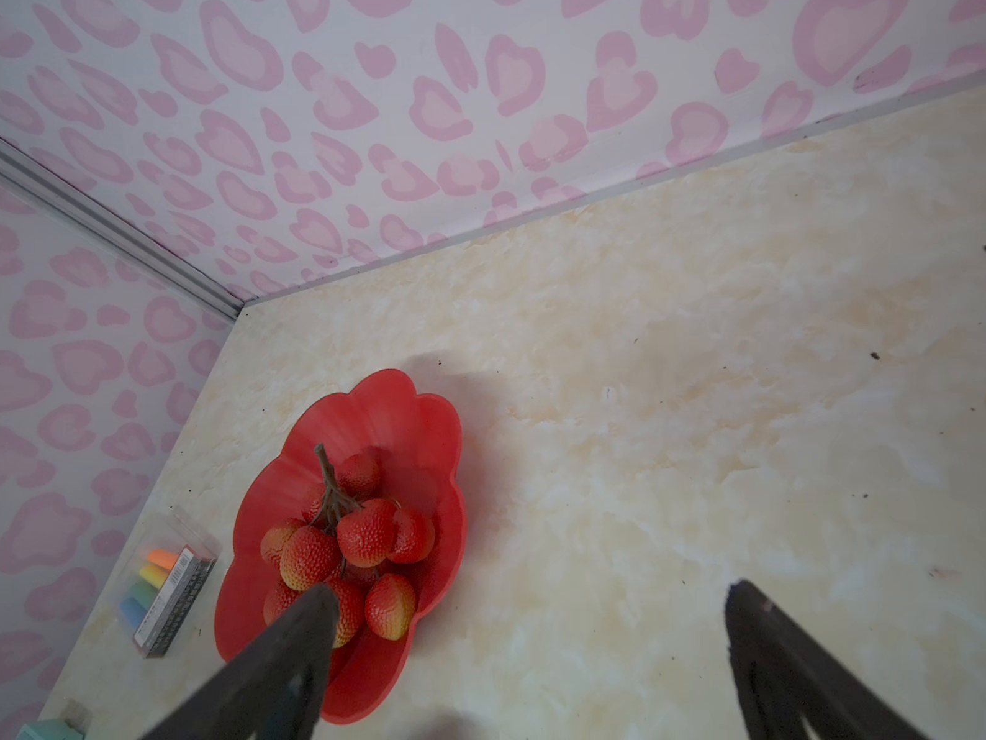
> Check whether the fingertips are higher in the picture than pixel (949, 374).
No.
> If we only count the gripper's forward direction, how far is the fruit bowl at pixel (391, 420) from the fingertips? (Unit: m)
Estimated 0.269 metres.
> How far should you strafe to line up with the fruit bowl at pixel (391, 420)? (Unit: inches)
Looks like 4.8 inches to the left.
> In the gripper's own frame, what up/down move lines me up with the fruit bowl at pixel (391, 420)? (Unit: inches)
Shift 5.1 inches down.
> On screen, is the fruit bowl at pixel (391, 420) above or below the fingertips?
In the shot, the fruit bowl at pixel (391, 420) is above the fingertips.
